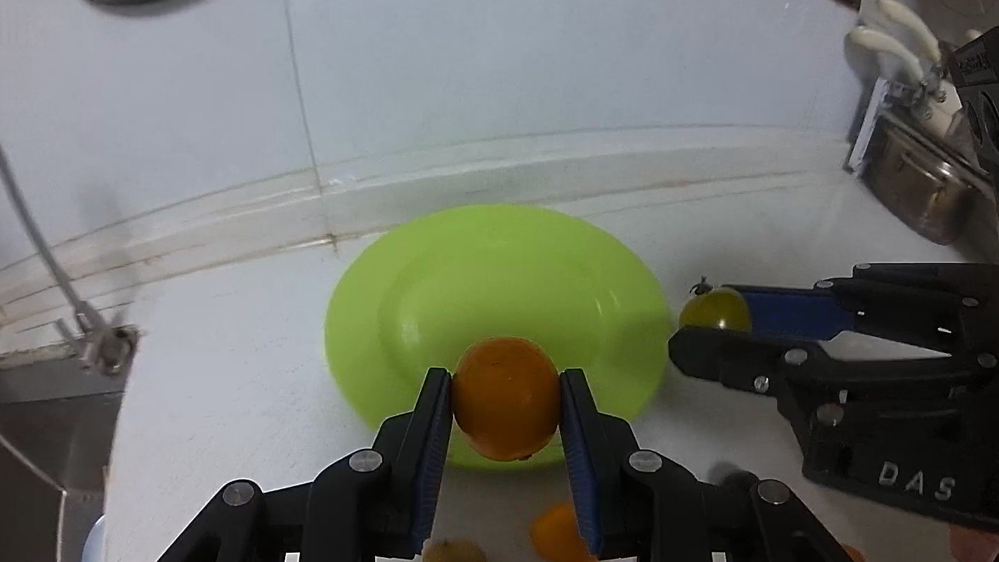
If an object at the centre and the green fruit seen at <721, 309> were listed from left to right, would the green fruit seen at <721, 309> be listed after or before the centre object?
After.
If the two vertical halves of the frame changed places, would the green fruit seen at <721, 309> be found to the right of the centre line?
No.
